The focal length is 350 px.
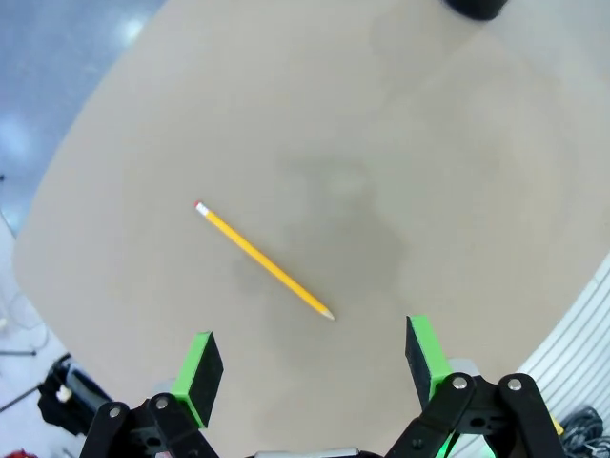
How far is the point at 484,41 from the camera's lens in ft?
0.978

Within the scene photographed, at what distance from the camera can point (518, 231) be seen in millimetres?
317

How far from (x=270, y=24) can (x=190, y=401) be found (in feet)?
1.157

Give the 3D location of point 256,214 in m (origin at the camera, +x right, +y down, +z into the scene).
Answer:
(-0.050, -0.022, 0.341)

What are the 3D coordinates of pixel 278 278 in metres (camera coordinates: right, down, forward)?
(-0.029, 0.041, 0.340)

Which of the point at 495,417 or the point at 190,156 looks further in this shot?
the point at 190,156

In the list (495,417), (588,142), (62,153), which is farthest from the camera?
(62,153)

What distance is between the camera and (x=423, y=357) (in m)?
0.111

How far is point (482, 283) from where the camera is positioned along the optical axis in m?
0.326

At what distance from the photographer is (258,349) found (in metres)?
0.356

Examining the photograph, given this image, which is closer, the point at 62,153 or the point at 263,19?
the point at 263,19

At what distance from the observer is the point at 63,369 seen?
1463mm

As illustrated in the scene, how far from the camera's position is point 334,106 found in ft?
1.058

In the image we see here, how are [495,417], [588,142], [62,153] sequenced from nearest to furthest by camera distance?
[495,417]
[588,142]
[62,153]

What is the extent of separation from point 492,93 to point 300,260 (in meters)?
0.266

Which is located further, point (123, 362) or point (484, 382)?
point (123, 362)

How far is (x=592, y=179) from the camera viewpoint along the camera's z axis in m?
0.300

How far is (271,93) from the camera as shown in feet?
1.071

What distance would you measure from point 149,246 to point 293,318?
0.176 metres

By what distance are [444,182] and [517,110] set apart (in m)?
0.120

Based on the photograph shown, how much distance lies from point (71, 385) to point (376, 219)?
1.857m

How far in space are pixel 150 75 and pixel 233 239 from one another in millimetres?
212

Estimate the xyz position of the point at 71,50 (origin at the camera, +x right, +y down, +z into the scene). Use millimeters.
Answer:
(-1221, -964, 1305)
